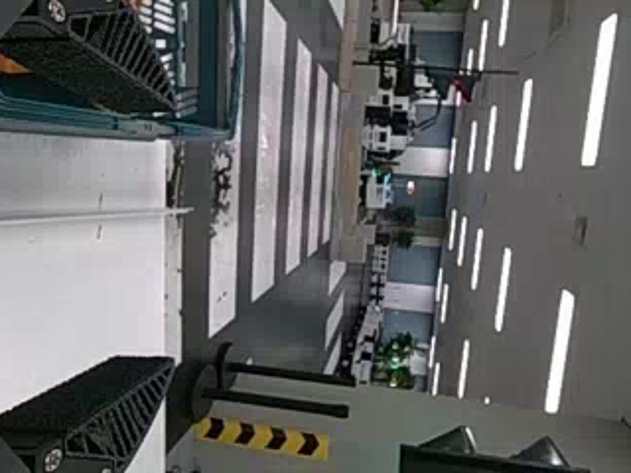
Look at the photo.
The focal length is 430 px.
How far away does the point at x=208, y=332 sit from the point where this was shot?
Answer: Around 2.63 meters
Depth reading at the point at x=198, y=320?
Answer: Around 2.48 meters
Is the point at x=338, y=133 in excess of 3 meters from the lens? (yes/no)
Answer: Yes
